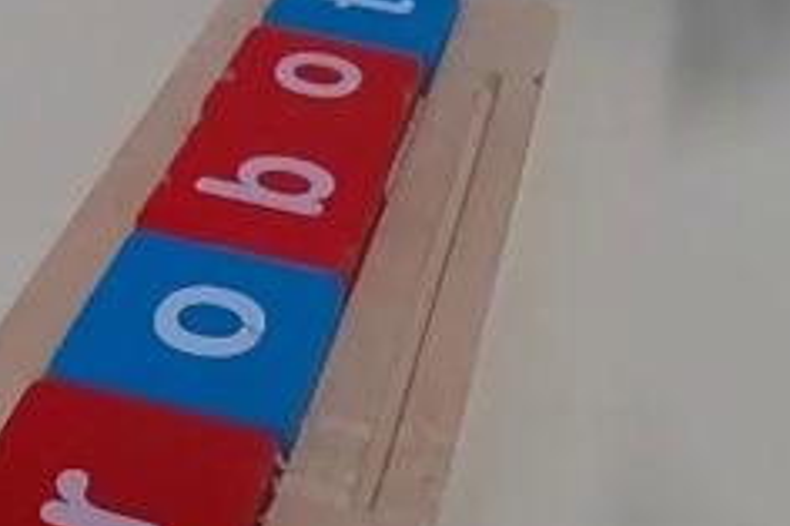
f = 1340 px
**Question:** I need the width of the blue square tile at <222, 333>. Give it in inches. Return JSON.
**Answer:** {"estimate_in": 1.2}

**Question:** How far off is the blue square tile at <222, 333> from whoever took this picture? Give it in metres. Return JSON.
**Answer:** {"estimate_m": 0.168}

